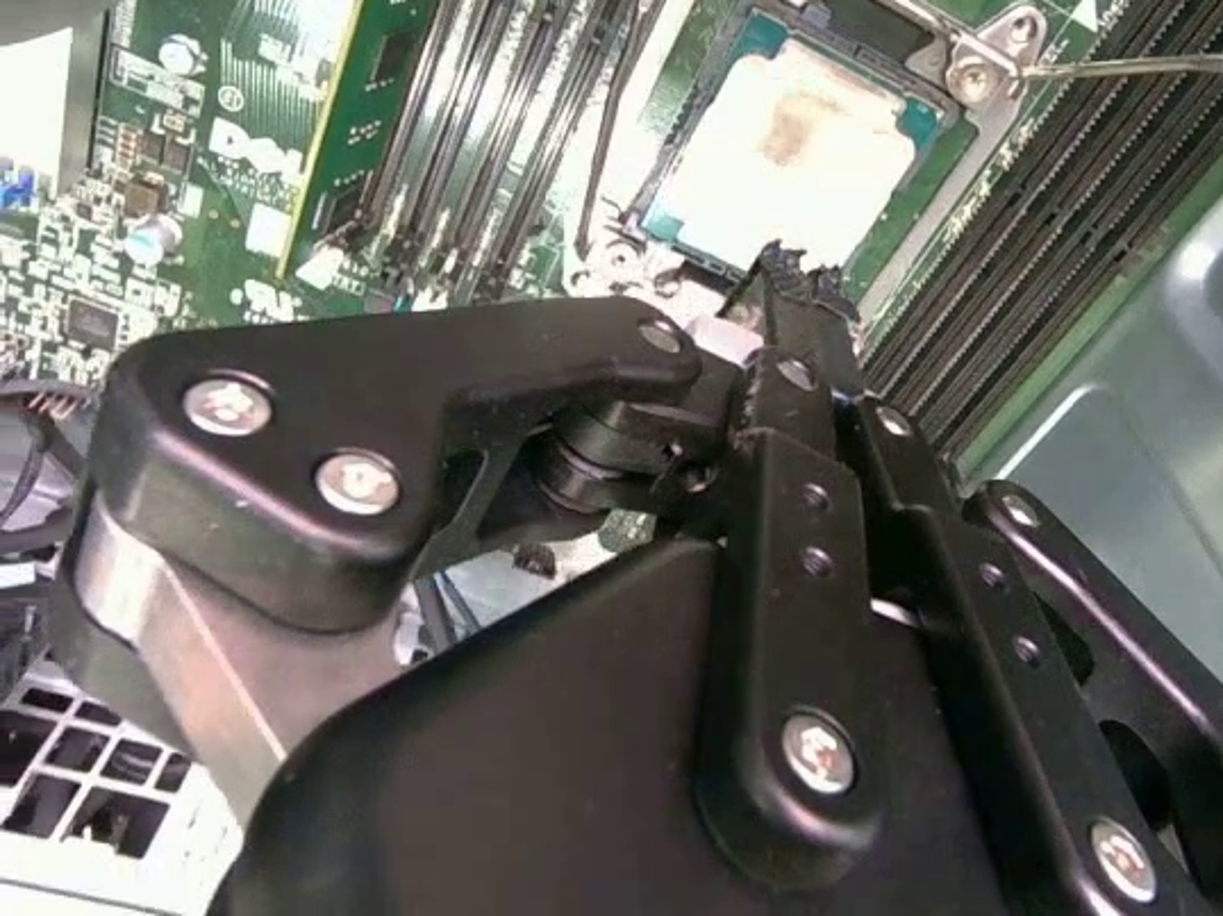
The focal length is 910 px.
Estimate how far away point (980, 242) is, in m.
0.20
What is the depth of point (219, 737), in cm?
6.3
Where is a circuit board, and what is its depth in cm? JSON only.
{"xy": [351, 107], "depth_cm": 16.1}
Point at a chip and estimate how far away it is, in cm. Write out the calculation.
Pixel: (94, 326)
Edge pixels: (66, 318), (119, 331)
Apparent size = √((119 − 66)² + (331 − 318)²) = 55 px
Real size ≈ 1.2 cm
Depth = focal length × real size ÷ apparent size = 910 × 1.2 ÷ 55 = 19.9 cm
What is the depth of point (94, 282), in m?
0.21
